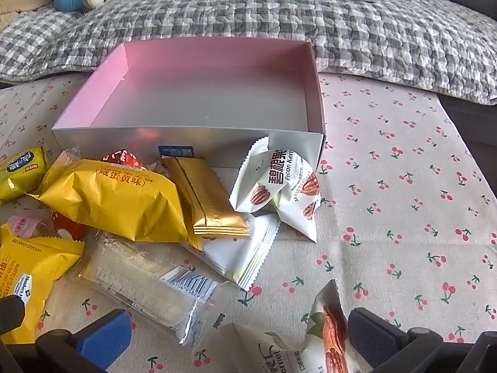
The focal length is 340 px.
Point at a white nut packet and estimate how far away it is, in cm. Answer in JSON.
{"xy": [278, 178], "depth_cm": 22.3}
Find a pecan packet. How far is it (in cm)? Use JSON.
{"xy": [275, 371], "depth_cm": 15.5}
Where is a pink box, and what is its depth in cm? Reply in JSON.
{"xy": [205, 96], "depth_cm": 36.4}
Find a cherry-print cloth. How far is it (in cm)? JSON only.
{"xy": [415, 243], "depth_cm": 24.5}
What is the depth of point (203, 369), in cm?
19.4
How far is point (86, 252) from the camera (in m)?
0.234
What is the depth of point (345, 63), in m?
0.382
